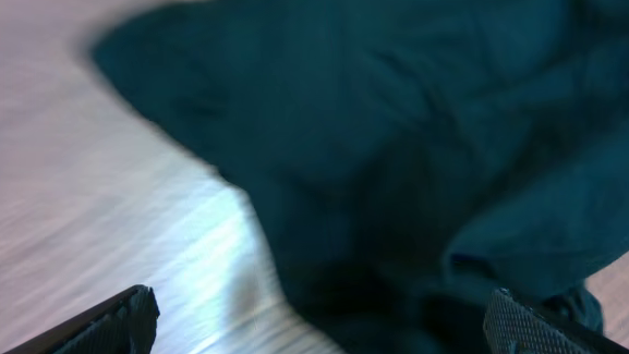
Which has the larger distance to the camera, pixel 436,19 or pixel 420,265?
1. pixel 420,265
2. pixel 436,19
2. pixel 436,19
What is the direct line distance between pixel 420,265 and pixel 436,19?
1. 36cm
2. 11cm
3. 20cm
3. 20cm
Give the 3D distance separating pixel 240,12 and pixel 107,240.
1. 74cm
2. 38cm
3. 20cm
3. 20cm
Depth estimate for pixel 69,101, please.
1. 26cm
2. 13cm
1. 26cm
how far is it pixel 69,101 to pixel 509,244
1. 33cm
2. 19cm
1. 33cm
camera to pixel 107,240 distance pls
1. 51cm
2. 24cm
2. 24cm
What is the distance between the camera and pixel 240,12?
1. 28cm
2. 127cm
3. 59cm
1. 28cm
